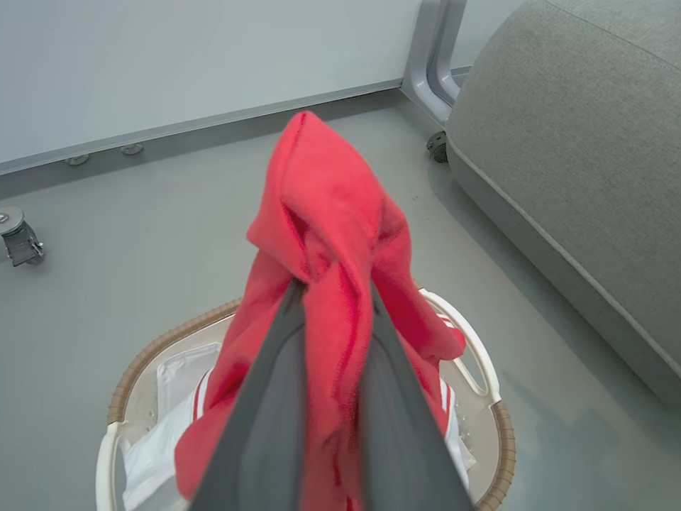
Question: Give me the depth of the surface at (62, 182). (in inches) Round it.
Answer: 22 in

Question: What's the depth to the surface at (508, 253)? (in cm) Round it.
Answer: 58 cm

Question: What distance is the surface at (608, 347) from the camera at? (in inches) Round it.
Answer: 20 in

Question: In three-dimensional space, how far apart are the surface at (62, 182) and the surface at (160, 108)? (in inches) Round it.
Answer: 9 in

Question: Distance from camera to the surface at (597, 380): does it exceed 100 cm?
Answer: no

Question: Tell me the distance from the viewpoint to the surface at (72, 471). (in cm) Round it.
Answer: 35 cm

